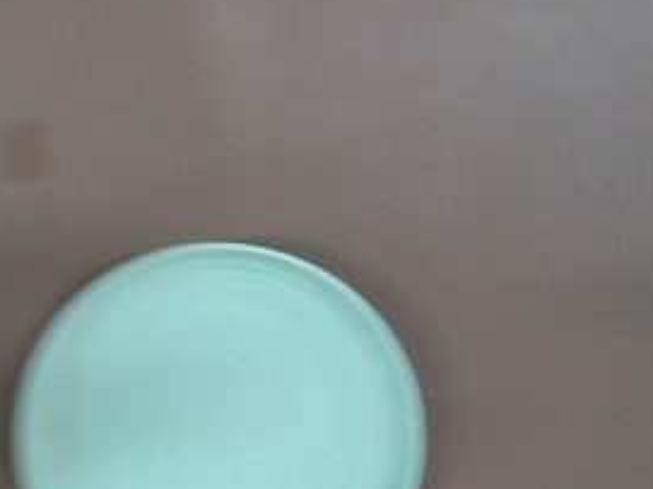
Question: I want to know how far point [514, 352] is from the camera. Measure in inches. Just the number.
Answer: 19.7

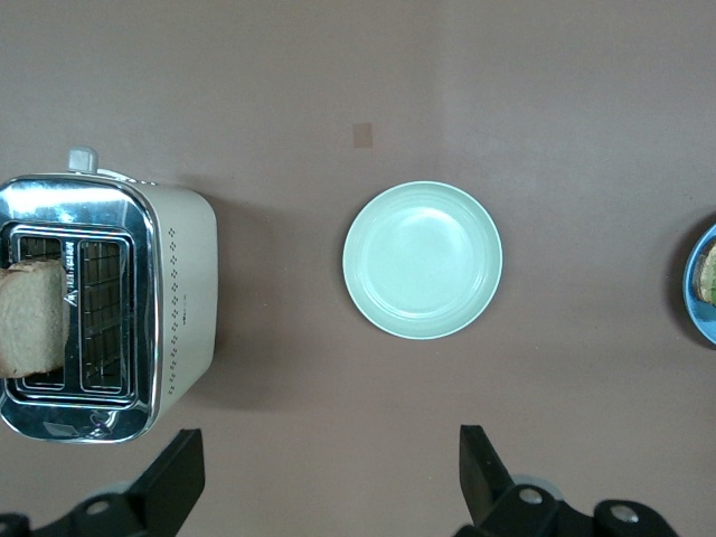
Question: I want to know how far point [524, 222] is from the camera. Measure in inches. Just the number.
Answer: 22.0

